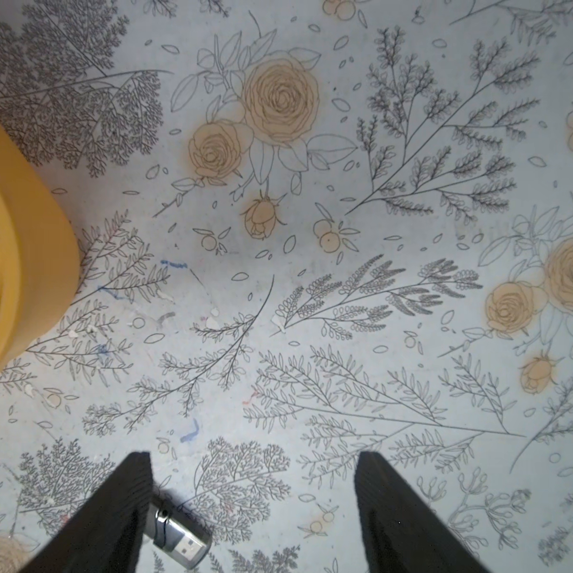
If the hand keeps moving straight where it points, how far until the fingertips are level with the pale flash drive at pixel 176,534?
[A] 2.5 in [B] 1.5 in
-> [B]
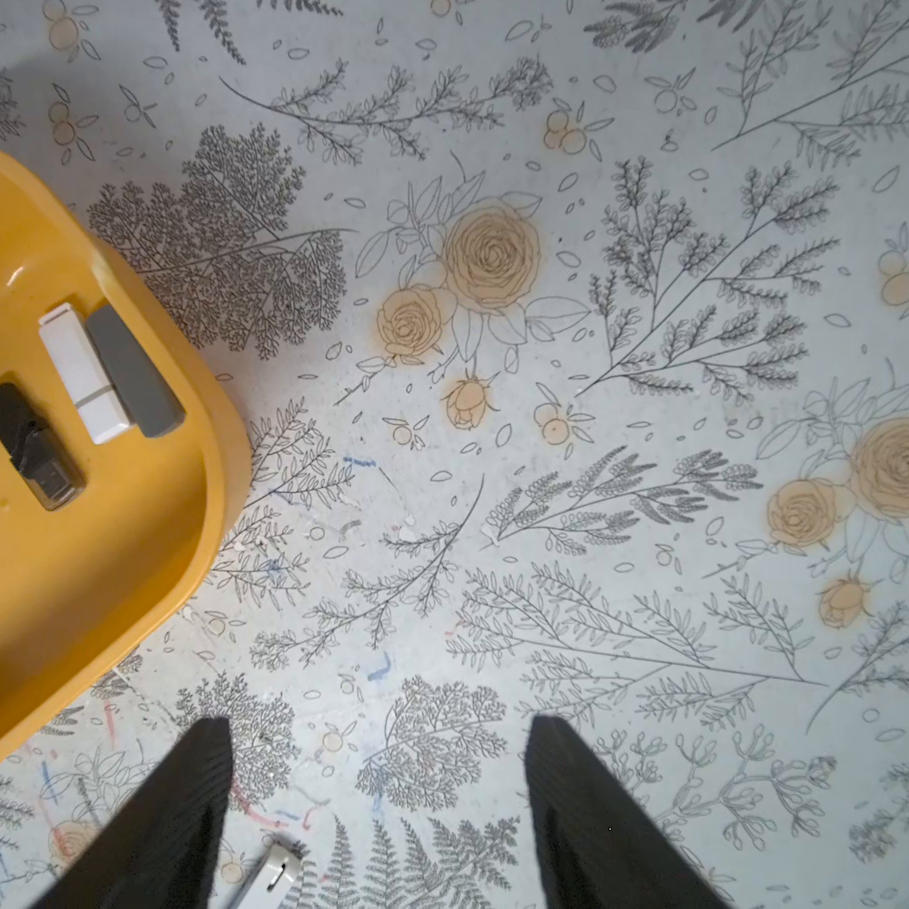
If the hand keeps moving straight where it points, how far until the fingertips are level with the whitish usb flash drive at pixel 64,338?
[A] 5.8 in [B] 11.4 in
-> [A]
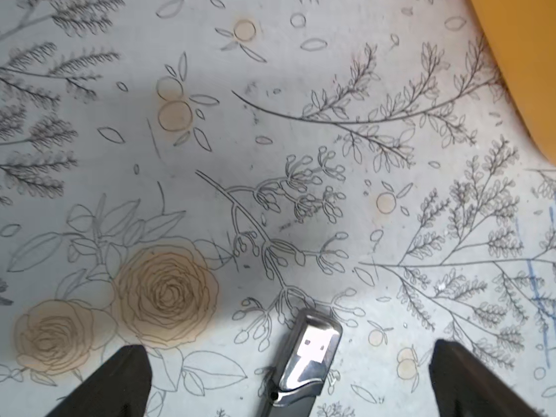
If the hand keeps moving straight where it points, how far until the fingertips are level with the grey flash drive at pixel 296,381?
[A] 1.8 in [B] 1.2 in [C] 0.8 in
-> [C]
